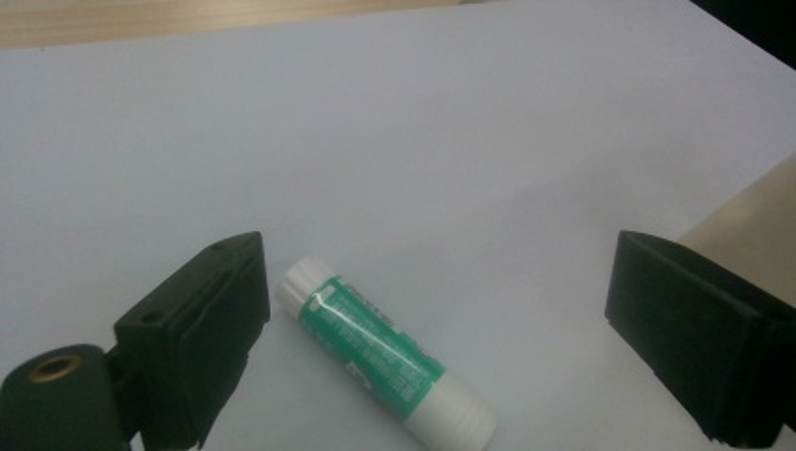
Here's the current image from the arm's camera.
So how far is the green label near (385, 361) from the glue stick near (434, 403)?
A. 1.4 in B. 0.9 in

B

Not the length, the width: how wide is the green label?
A. 2.0 in B. 0.9 in

B

Need to know how long the green label is before moving on.
A. 12.4 in B. 3.9 in C. 2.2 in D. 6.9 in

C

